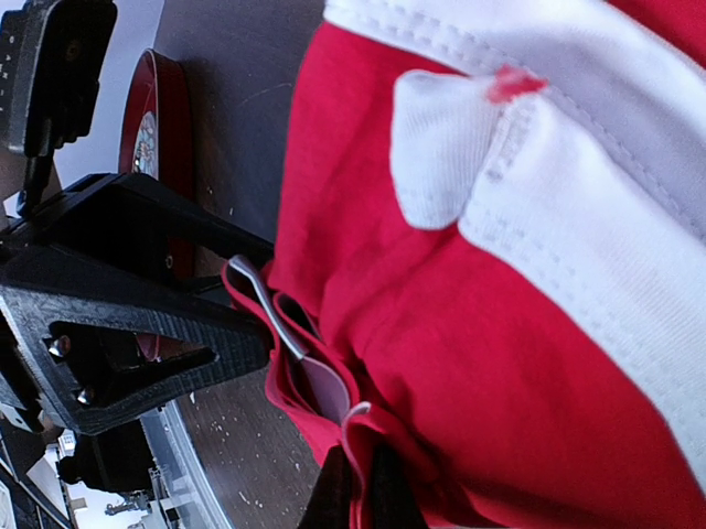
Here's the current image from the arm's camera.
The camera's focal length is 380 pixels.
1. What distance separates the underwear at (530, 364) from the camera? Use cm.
6.7
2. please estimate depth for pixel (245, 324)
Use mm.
107
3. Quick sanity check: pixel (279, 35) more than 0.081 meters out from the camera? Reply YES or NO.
YES
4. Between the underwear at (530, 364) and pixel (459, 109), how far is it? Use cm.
5.1
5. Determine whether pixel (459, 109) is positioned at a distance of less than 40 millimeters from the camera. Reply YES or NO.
NO
